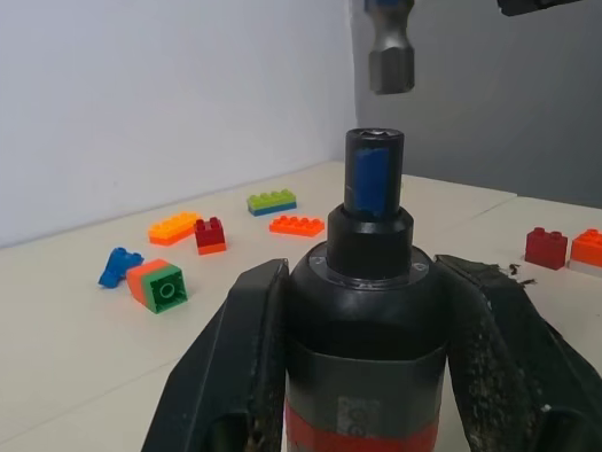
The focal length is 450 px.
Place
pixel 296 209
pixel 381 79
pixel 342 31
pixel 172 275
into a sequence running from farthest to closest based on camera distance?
pixel 342 31 → pixel 296 209 → pixel 172 275 → pixel 381 79

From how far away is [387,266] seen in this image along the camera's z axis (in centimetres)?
8.3

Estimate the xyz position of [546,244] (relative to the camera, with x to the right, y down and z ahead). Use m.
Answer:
(0.230, 0.018, 0.415)

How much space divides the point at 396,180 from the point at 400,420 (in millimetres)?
44

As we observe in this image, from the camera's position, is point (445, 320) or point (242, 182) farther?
point (242, 182)

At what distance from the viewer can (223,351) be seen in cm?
6.7

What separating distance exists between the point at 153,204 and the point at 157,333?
38.2cm

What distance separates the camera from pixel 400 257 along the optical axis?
0.083 metres

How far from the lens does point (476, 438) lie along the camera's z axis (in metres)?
0.073

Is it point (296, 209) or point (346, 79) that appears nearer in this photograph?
point (296, 209)

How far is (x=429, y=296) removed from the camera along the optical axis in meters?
0.082

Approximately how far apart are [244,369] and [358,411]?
30 millimetres

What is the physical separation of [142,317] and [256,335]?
353 mm

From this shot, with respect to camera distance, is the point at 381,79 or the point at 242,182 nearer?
the point at 381,79

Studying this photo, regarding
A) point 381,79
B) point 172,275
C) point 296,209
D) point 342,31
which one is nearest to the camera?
point 381,79

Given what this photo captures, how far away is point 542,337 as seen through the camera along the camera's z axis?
64mm

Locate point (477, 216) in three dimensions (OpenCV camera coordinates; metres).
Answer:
(0.219, -0.012, 0.557)

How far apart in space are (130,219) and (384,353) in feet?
2.089

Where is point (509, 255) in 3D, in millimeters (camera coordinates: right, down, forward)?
(208, 29, 445)

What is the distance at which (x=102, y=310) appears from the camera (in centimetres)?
41.1

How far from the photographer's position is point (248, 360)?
2.56 inches

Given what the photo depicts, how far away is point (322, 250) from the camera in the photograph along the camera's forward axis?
9.4 cm
